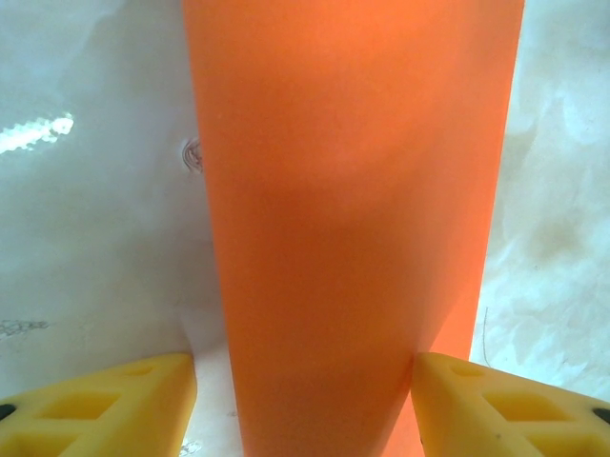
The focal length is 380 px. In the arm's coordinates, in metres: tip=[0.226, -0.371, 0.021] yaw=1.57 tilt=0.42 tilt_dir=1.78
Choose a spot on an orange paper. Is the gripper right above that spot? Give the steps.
Orange paper: at (353, 114)
Spot straight below the gripper: (302, 368)
Error right in the picture ≈ 0.011 m
Error up in the picture ≈ 0.060 m
Picture right, in the arm's axes = (cos(yaw), sin(yaw)) = (cos(1.57), sin(1.57)) = (0.001, 1.000)
Picture up, in the arm's axes = (-sin(yaw), cos(yaw)) = (-1.000, 0.001)
Move = error right × picture right + error up × picture up = 0.011 × (0.001, 1.000) + 0.060 × (-1.000, 0.001) = (-0.060, 0.011) m
Goal = tip + move = (0.226, -0.371) + (-0.060, 0.011) = (0.166, -0.360) m
Distance to move = √((-0.060)² + 0.011²) = 0.061 m
Lined up (within 0.02 m)? 0.061 ≥ 0.02, so no
